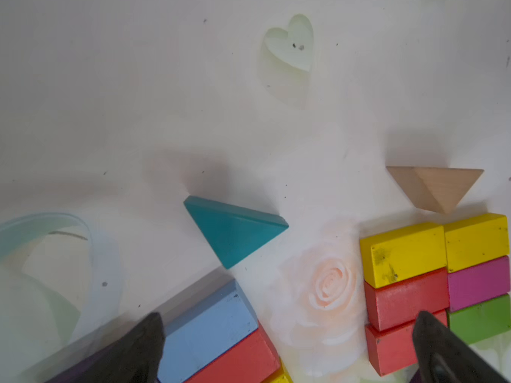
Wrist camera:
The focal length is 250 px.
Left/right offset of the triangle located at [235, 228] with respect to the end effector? Just about 3.1 cm left.
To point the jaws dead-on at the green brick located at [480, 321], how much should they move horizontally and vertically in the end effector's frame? The gripper should go 15.1 cm right and 9.6 cm down.
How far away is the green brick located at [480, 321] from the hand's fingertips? I'd put it at 19.3 cm.
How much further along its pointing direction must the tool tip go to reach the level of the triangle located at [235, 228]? It's 5.3 cm.
